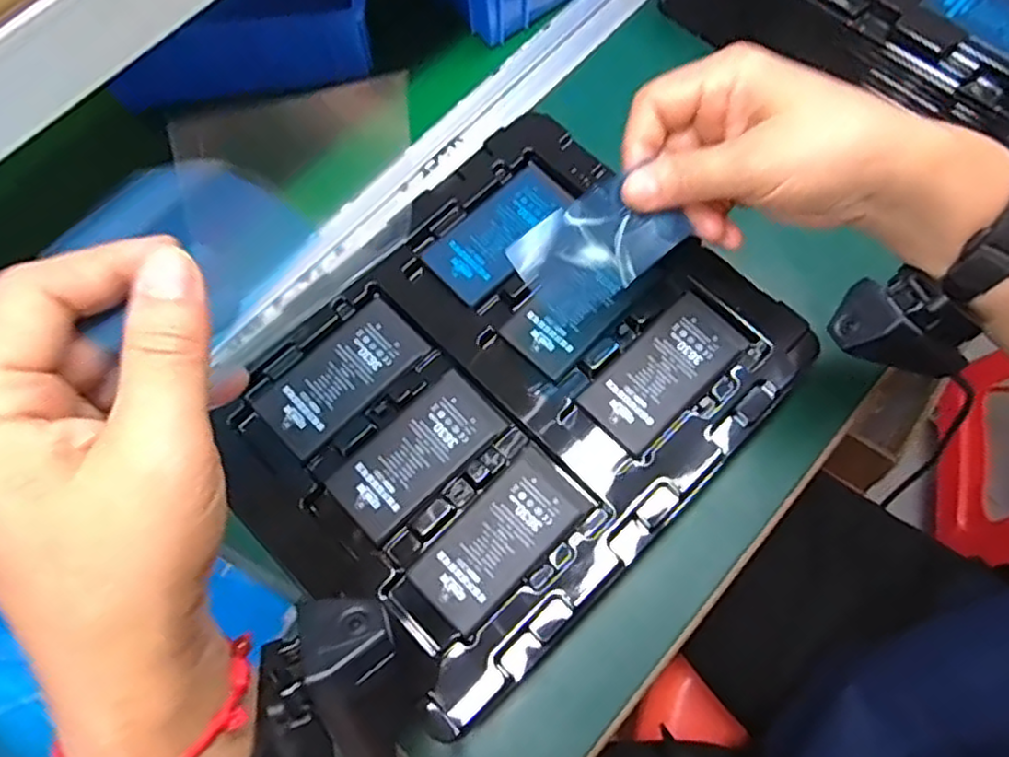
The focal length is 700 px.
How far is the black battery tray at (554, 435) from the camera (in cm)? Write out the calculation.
Edge pixels: (808, 323), (426, 729)
Physical span ≈ 28.7 cm
Span in pixels = √((808 − 426)² + (729 − 323)²) = 557 px
Distance from the camera = focal length × physical span ÷ span in pixels = 700 × 28.7 ÷ 557 = 36.1 cm
